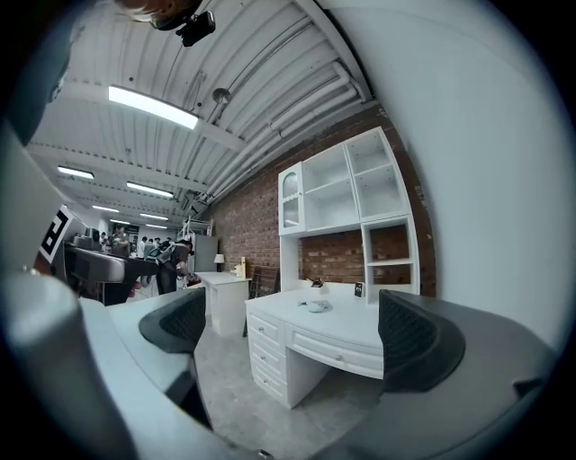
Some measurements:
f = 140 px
Q: So how far away from us is the spot at pixel (x=245, y=152) in this picture?
1) 1.16 m 2) 4.14 m 3) 2.71 m 4) 1.77 m
A: 4
Q: Next: the spot at pixel (x=193, y=163) or the spot at pixel (x=320, y=340), which is closer to the camera?
1) the spot at pixel (x=320, y=340) 2) the spot at pixel (x=193, y=163)
A: 1
Q: From where the camera stands, is the spot at pixel (x=213, y=310) or the spot at pixel (x=376, y=178) closer?
1) the spot at pixel (x=213, y=310) 2) the spot at pixel (x=376, y=178)
A: 2
Q: camera to the spot at pixel (x=244, y=322) distance pls
1) 0.60 m 2) 1.57 m 3) 0.97 m
A: 2
Q: At what distance from the camera does the spot at pixel (x=271, y=225) appear?
1) 1.16 m 2) 1.81 m 3) 0.74 m
A: 2
Q: Compute the norm of the vector from the spot at pixel (x=376, y=178) to the spot at pixel (x=320, y=340).
1) 1.04 m 2) 1.47 m 3) 0.52 m 4) 0.73 m
A: 1
Q: What's the 3D distance the spot at pixel (x=245, y=152) to the spot at pixel (x=271, y=225)?
1) 1.14 m 2) 0.54 m
A: 1
